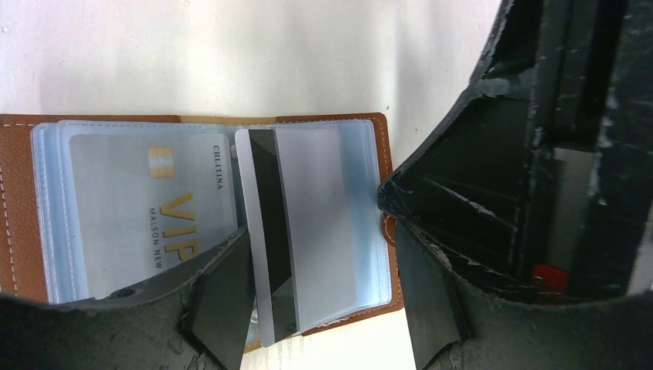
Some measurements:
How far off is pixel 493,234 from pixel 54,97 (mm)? 168mm.
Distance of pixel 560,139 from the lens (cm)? 7.4cm.
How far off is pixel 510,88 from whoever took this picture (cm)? 8.8cm.
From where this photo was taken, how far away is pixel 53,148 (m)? 0.106m.
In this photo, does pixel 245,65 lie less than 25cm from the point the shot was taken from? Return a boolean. True
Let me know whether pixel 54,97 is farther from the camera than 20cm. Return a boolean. False
